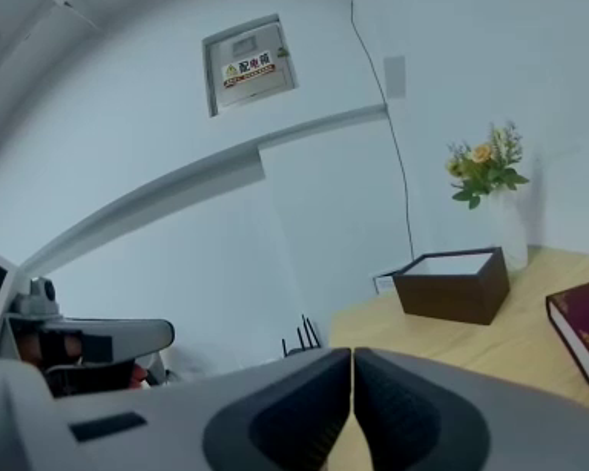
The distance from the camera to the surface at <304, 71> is 100.7 cm.
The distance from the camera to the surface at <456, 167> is 45.3 cm.
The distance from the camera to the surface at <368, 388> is 8.6 cm.
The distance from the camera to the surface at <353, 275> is 105.7 cm.
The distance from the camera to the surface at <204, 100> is 108.5 cm.
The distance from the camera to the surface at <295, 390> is 6.9 cm.
